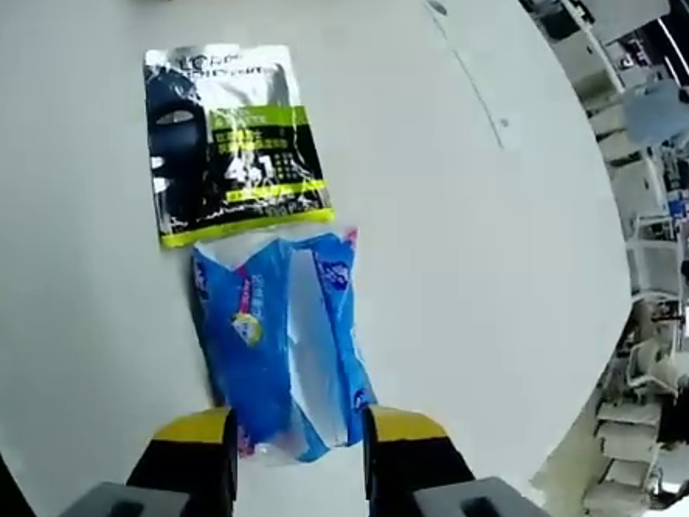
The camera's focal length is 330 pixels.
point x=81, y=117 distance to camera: 16.2 cm
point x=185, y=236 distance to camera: 18.9 cm
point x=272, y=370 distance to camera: 14.9 cm
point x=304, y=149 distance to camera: 23.7 cm
